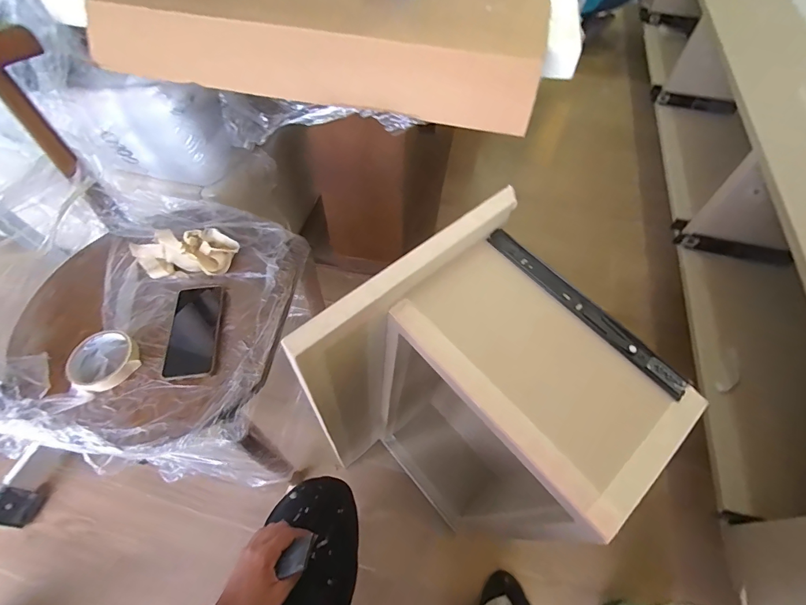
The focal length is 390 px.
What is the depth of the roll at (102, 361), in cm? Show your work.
Edge pixels: (65, 363), (141, 363)
Actual size ≈ 11.3 cm
Size in pixels = 141 − 65 = 76 px
Depth = focal length × actual size / size in pixels = 390 × 11.3 / 76 = 58.0 cm
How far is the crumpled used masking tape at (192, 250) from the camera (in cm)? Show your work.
Edge pixels: (131, 252), (240, 247)
Actual size ≈ 18.9 cm
Size in pixels = √((240 − 131)² + (252 − 247)²) = 109 px
Depth = focal length × actual size / size in pixels = 390 × 18.9 / 109 = 67.6 cm
